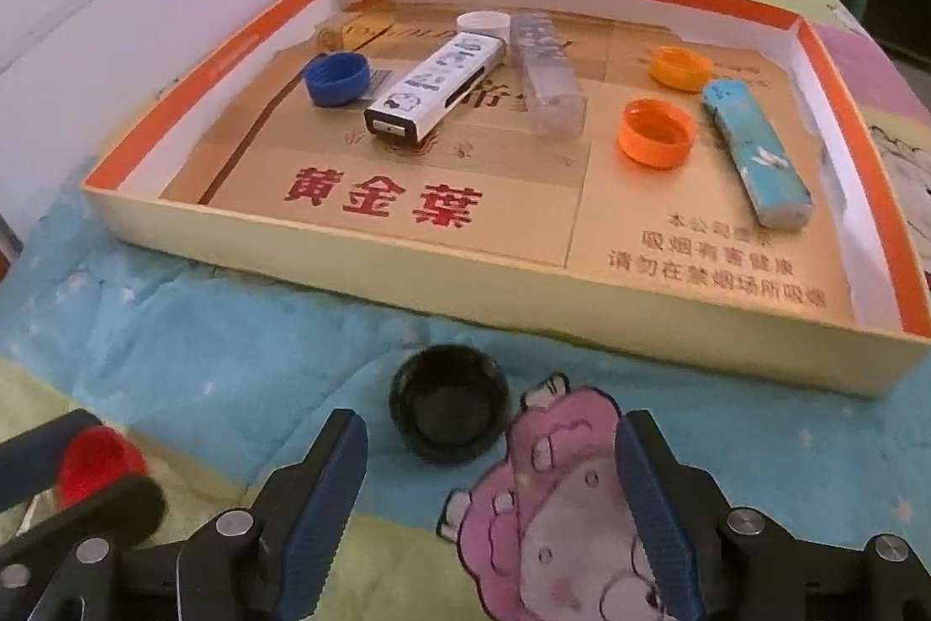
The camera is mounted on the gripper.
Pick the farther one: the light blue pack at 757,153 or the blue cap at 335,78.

The blue cap, I'd say.

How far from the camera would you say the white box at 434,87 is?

It's about 20.1 centimeters away.

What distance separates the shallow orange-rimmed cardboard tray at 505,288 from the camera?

I'd estimate 13.3 centimeters.

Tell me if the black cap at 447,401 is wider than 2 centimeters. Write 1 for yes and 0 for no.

1

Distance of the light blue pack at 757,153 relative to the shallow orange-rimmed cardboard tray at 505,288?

Just about 12.1 centimeters.

